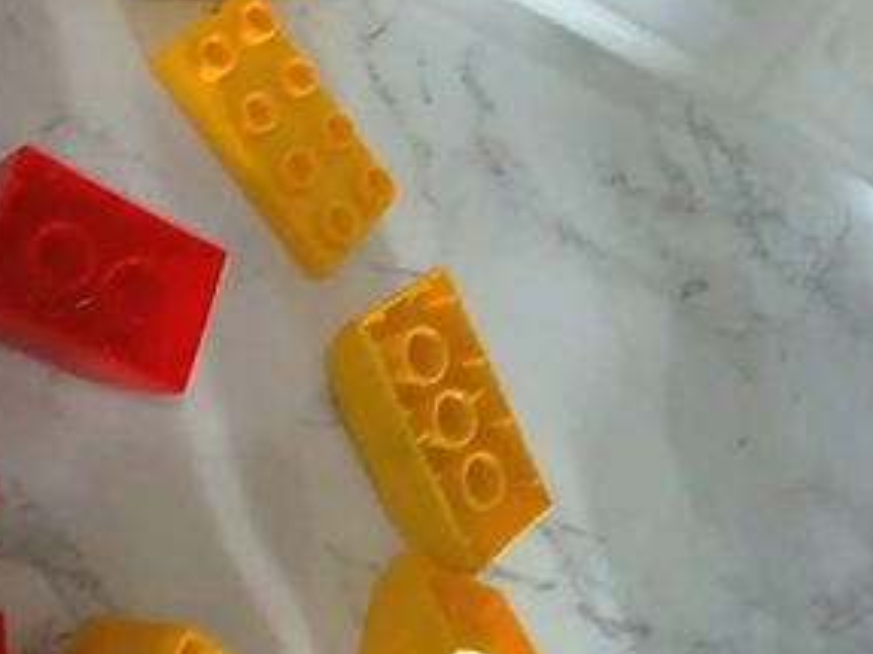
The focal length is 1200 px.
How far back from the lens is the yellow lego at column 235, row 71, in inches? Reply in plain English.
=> Looks like 10.7 inches.
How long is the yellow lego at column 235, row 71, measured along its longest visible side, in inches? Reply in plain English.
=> Maybe 2.4 inches.
